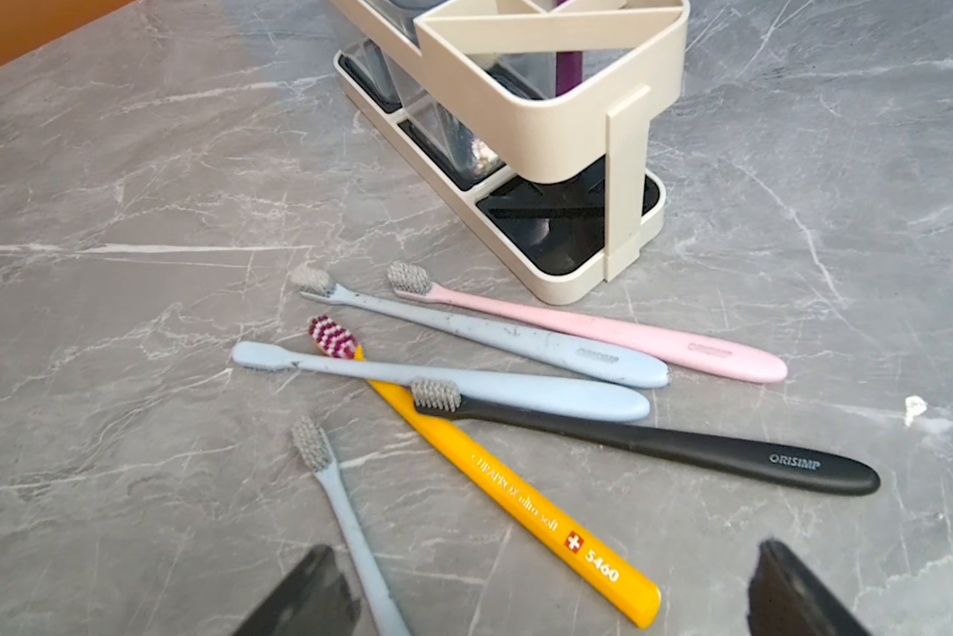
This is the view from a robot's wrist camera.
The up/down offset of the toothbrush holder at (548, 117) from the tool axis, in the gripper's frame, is 4.2 cm up.
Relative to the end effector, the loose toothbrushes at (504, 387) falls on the left.
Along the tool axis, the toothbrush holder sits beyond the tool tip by 12.1 cm.
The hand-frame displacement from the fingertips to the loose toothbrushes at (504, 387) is 2.0 cm left, 6.8 cm down and 12.8 cm forward.
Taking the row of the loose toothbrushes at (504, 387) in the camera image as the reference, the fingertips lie below it.
